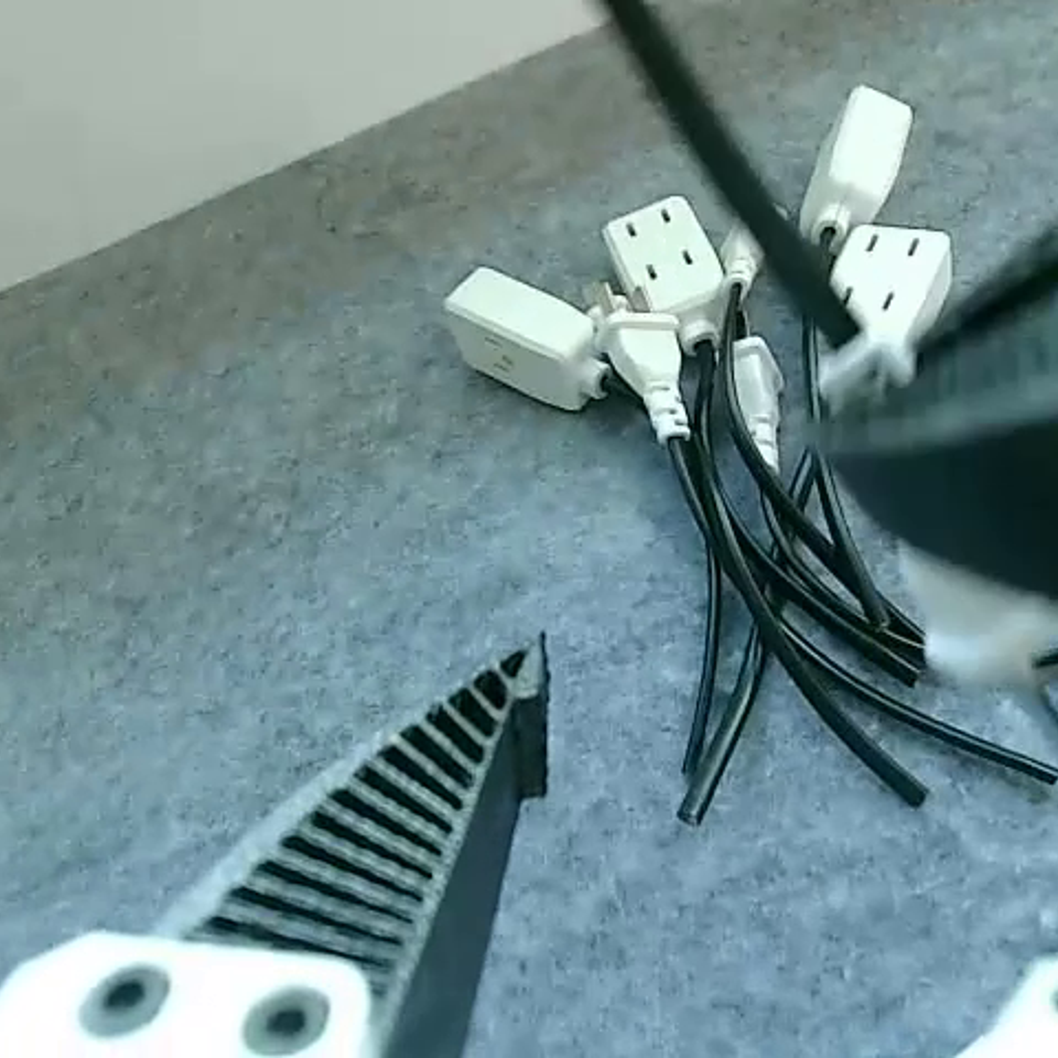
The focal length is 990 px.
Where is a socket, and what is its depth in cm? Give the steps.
Position in the image: (525, 338)
Edges: (504, 385), (549, 296)
Apparent size = sqrt((549 - 504)**2 + (385 - 296)**2) = 100 px
True size ~ 3.1 cm
Depth = focal length * true size / apparent size = 990 * 3.1 / 100 = 30.7 cm
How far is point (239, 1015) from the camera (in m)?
0.073
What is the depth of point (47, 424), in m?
0.376
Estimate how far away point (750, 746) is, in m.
0.233
